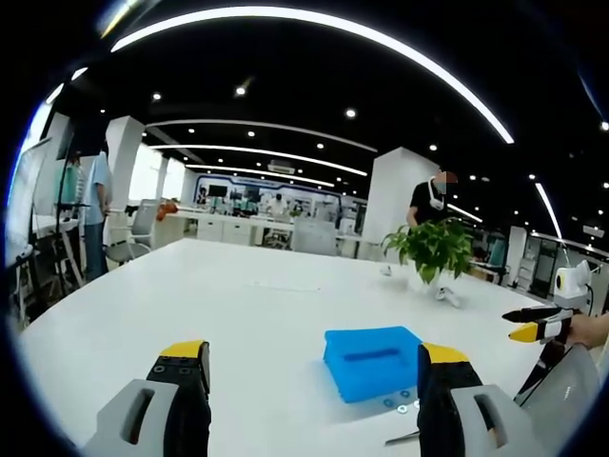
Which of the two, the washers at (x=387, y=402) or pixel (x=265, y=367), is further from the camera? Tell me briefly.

pixel (x=265, y=367)

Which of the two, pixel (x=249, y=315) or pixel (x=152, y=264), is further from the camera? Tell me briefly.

pixel (x=152, y=264)

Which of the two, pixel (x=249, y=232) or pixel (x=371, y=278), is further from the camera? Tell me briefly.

pixel (x=249, y=232)

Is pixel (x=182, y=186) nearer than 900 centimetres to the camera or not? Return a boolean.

true

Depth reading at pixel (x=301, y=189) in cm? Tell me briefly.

Around 535.4 centimetres.

